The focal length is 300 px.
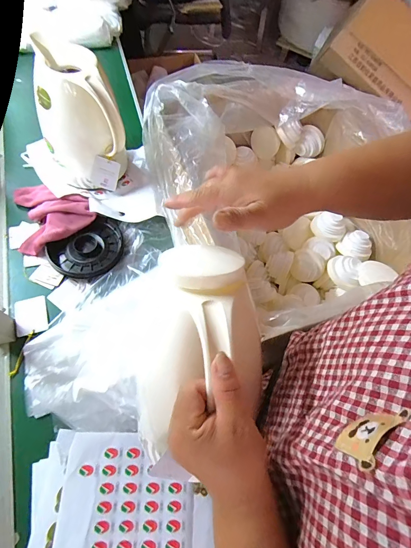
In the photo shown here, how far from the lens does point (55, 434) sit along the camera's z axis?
471 mm

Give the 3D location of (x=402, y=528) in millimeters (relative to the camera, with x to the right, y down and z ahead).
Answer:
(101, 131, 156)

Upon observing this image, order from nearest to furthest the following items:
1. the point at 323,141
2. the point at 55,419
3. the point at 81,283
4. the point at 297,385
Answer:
the point at 297,385 → the point at 55,419 → the point at 81,283 → the point at 323,141

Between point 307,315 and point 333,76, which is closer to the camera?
point 307,315

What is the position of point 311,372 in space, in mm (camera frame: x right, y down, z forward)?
(105, 99, 303)

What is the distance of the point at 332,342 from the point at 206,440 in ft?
0.491

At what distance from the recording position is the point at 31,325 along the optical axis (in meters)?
0.538

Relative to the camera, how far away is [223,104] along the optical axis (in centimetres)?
73.4

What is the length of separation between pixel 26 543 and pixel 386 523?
0.485 meters

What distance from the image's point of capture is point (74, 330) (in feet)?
1.754

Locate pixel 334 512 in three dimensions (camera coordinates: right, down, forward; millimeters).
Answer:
(83, 153, 195)

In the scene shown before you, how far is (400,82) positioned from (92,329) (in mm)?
1883

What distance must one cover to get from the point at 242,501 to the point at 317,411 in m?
0.089

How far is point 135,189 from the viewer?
686 millimetres

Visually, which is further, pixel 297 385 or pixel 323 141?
pixel 323 141

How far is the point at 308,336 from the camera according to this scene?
0.343 metres

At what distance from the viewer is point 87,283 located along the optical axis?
586mm

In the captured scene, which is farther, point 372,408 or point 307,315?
point 307,315

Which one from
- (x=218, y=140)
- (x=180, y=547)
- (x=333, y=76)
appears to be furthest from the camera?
(x=333, y=76)

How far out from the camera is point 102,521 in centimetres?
42.6

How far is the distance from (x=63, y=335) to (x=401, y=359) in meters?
0.502

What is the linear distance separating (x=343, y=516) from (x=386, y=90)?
197.3 centimetres

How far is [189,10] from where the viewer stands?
1.642m
